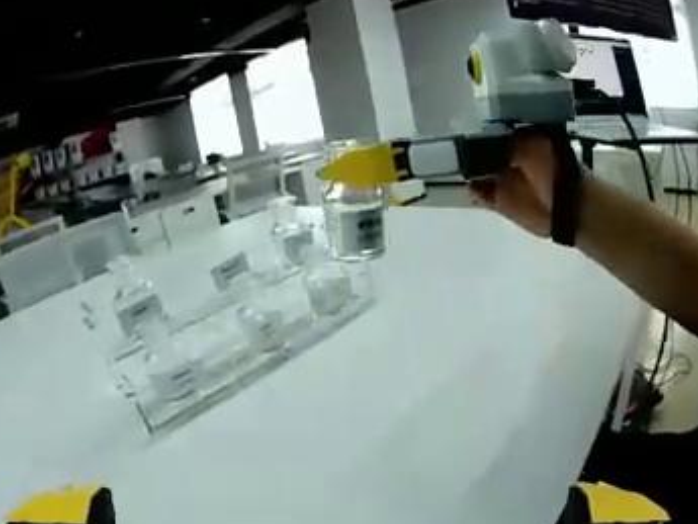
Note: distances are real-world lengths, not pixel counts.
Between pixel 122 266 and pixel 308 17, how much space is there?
5011 millimetres

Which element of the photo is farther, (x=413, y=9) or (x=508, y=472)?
(x=413, y=9)

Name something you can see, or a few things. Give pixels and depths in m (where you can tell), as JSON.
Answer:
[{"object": "clear acrylic reagent rack", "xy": [233, 342]}, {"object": "long white table", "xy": [344, 500], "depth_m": 0.263}]

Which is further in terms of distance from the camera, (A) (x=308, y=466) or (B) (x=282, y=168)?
(B) (x=282, y=168)

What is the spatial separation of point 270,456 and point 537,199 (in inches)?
11.57

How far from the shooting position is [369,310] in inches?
22.00

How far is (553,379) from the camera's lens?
1.136ft

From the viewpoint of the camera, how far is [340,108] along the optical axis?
15.344 feet

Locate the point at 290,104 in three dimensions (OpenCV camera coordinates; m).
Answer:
(-0.805, -2.209, 5.659)

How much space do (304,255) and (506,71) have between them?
355mm

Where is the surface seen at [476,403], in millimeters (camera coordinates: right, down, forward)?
(109, 119, 339)

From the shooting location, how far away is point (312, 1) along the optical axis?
14.543 feet

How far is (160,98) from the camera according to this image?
233.09 inches

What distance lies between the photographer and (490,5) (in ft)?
14.299

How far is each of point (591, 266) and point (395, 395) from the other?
38.6 centimetres

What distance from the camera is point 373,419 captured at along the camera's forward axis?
0.346 meters

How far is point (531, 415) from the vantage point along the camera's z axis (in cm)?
30.8

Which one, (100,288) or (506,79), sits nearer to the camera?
(506,79)
